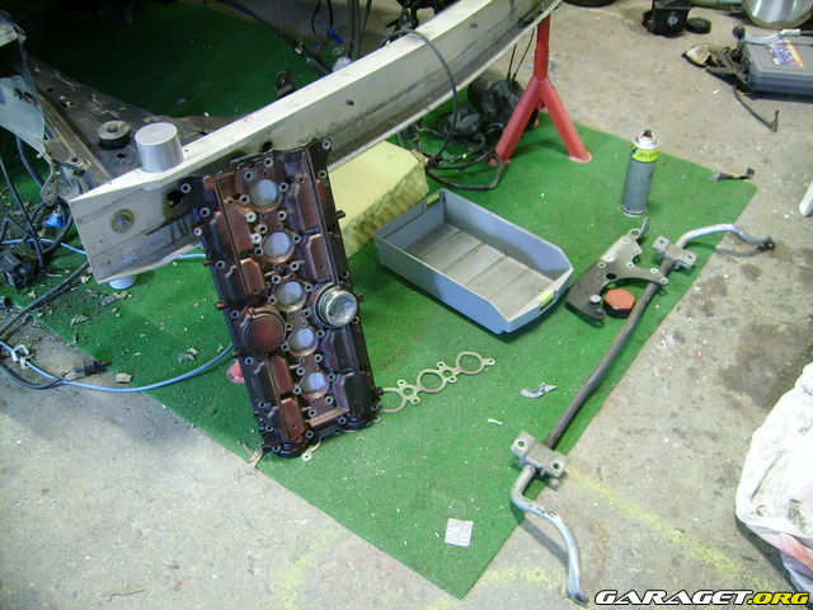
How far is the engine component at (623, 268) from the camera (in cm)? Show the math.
Opposite edges: (647, 218), (571, 308)
Real size ≈ 26.2 cm
Apparent size = sqrt((647 - 571)^2 + (308 - 218)^2) = 118 px
Focal length ≈ 820 px
Depth = focal length * real size / apparent size = 820 * 26.2 / 118 = 182.1 cm
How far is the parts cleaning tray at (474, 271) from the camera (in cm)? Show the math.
Opposite edges: (396, 217), (554, 305)
Real size ≈ 40.1 cm
Apparent size = sqrt((554 - 396)^2 + (305 - 217)^2) = 181 px
Depth = focal length * real size / apparent size = 820 * 40.1 / 181 = 181.7 cm
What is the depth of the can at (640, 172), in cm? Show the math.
Opposite edges: (649, 129), (630, 215)
Real size ≈ 21.3 cm
Apparent size = sqrt((649 - 630)^2 + (215 - 129)^2) = 88 px
Depth = focal length * real size / apparent size = 820 * 21.3 / 88 = 198.5 cm
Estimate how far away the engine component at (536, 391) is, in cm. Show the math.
Opposite edges: (522, 396), (555, 385)
Real size ≈ 6.8 cm
Apparent size = sqrt((555 - 522)^2 + (396 - 385)^2) = 35 px
Depth = focal length * real size / apparent size = 820 * 6.8 / 35 = 159.3 cm
